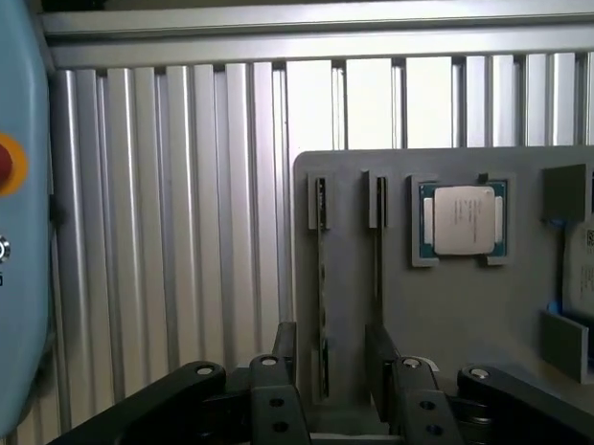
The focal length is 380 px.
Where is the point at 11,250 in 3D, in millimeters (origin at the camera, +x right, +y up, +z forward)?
(-168, -16, 220)

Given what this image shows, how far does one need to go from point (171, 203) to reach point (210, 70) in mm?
93

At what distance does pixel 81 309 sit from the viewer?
26.2 cm

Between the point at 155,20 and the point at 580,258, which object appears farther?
the point at 155,20

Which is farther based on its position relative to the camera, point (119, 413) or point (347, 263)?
point (347, 263)

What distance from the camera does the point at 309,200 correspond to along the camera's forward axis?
226 millimetres

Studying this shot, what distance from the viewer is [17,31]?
0.215m

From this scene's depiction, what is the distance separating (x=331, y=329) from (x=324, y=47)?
0.616 feet

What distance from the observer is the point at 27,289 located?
0.222 metres

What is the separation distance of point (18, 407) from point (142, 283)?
10.2 centimetres

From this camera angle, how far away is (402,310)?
247mm

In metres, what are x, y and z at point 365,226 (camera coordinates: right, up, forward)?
(0.045, -0.003, 0.247)

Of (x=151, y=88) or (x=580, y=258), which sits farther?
(x=151, y=88)

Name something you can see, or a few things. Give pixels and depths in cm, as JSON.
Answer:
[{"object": "holder", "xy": [452, 311], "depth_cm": 24.6}, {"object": "processor", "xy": [462, 219], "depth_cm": 23.1}, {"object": "table", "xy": [184, 235], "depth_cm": 25.8}, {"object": "ram", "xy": [321, 283], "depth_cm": 24.1}]

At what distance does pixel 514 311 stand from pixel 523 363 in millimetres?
36

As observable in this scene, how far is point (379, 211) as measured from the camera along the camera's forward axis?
0.227 metres

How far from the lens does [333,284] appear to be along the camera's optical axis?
0.816ft

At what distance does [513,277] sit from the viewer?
244 mm
